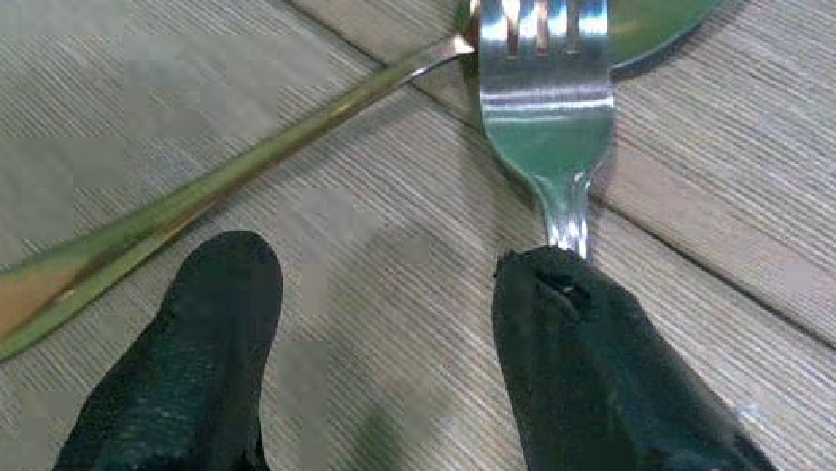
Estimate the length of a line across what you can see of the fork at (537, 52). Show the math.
Actual size: about 2.7 cm
Edge pixels: (478, 54), (607, 50)
Apparent size = sqrt((607 - 478)^2 + (54 - 50)^2) = 129 px
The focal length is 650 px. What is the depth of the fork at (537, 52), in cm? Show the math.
Depth = focal length * actual size / apparent size = 650 * 2.7 / 129 = 13.6 cm
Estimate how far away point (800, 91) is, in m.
0.136
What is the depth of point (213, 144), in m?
0.161
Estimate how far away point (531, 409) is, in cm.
8.8
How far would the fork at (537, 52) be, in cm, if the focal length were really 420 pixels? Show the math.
Depth = focal length * actual size / apparent size = 420 * 2.7 / 129 = 8.8 cm
